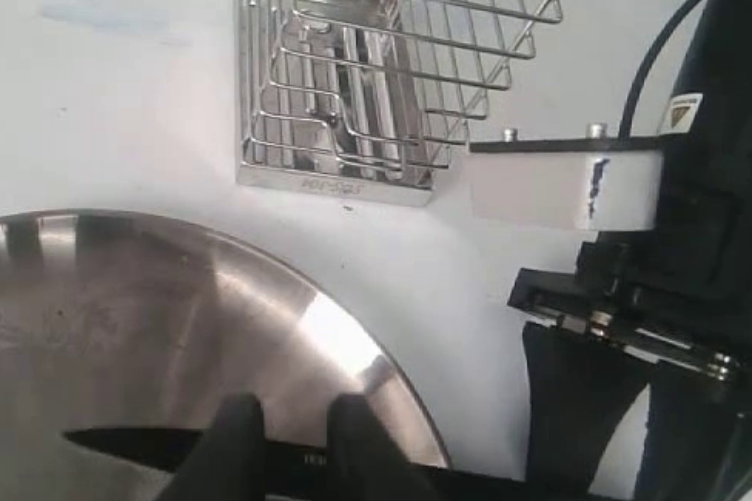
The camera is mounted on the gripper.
Along the gripper's pointing direction, would the blade at 130,446 lie beyond a 6.5 cm advance? Write 1 for yes and 0 for no.
=> 1
